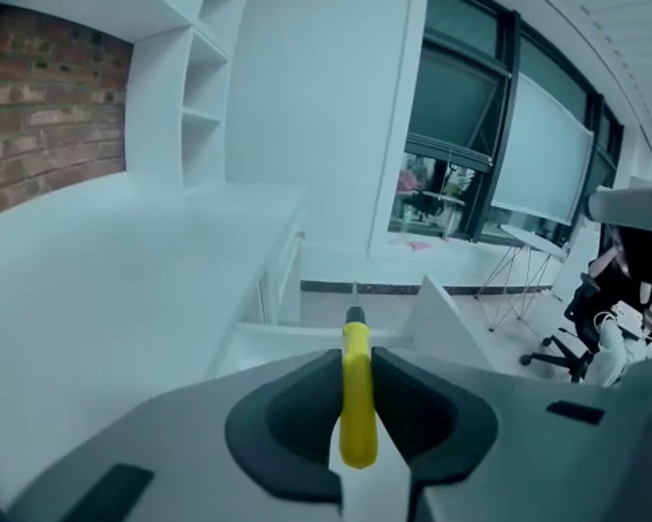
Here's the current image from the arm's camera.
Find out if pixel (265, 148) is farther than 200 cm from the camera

No

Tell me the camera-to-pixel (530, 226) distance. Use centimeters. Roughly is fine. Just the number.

147

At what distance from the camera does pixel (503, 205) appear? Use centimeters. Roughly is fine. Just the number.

138

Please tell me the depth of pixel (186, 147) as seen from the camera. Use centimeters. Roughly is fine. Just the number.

67

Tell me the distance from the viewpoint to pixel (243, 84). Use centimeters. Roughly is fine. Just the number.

77

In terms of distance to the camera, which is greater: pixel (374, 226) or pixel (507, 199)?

pixel (507, 199)

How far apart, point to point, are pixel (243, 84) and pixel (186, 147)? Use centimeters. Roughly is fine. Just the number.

44

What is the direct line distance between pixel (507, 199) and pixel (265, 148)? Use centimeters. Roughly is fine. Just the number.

199

